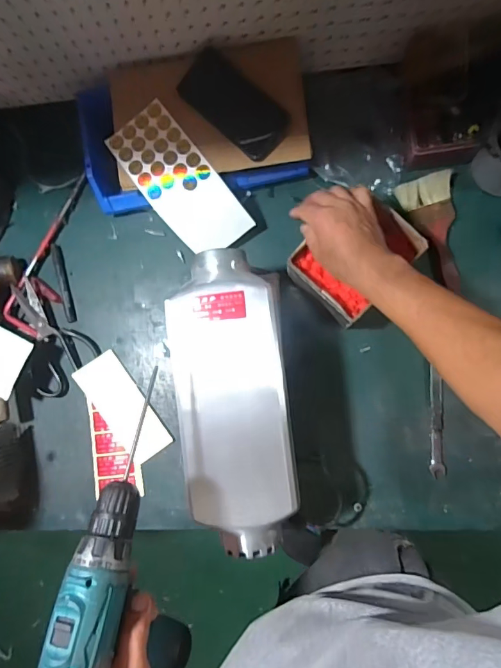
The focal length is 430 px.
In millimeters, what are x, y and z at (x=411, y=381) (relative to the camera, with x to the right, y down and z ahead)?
(254, 77, 669)

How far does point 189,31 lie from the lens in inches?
25.30

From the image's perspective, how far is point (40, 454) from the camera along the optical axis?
728mm

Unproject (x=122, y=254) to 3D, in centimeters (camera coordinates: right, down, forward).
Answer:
(-22.1, -13.4, 74.4)

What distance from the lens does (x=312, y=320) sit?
2.232 feet

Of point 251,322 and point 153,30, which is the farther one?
point 153,30

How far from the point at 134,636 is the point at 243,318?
334 mm

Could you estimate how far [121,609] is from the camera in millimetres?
349

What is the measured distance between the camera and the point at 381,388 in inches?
26.66

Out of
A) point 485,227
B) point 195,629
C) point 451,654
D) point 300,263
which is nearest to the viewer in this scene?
point 451,654

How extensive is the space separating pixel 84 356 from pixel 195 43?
20.39 inches

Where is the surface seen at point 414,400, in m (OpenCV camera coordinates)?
(0.260, 0.108, 0.668)

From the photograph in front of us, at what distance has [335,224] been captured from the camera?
50.5cm

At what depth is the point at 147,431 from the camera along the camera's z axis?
0.711m

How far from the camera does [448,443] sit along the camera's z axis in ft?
2.157

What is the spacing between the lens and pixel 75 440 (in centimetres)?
72.7

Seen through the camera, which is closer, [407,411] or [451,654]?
[451,654]

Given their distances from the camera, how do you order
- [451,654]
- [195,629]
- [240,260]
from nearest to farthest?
[451,654]
[240,260]
[195,629]

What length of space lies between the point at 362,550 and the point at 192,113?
691mm

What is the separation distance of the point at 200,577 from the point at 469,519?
1.019 metres

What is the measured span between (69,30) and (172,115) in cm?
17.4

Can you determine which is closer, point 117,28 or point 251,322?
point 251,322

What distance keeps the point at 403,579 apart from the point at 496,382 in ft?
0.937
